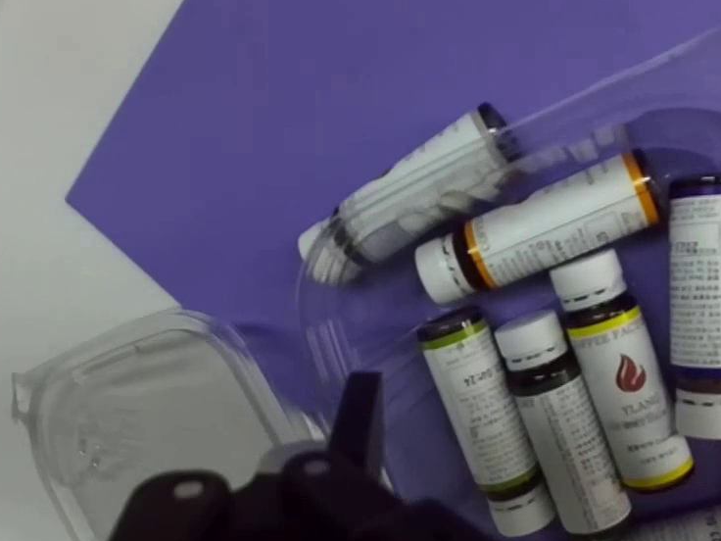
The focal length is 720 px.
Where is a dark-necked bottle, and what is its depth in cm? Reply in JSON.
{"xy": [573, 445], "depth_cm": 23.2}
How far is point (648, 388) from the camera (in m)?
0.223
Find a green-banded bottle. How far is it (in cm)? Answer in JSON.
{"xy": [482, 405], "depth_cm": 23.7}
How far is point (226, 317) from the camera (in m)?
0.276
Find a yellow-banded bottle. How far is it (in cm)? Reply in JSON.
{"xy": [622, 387], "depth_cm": 22.4}
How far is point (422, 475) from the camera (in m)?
0.269
